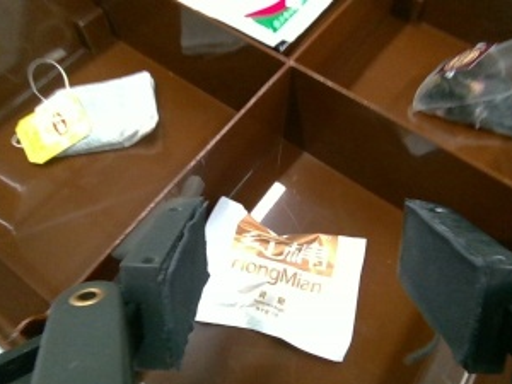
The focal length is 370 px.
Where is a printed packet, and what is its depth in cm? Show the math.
Location: (282, 285)
Edges: (264, 331), (292, 236)
Size in the image = √((292 - 264)² + (331 - 236)²) = 99 px
True size ≈ 3.8 cm
Distance = focal length · true size / size in the image = 370 · 3.8 / 99 = 14.2 cm
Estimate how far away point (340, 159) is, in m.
0.167
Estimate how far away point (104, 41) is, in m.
0.204
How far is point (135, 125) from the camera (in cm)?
17.5
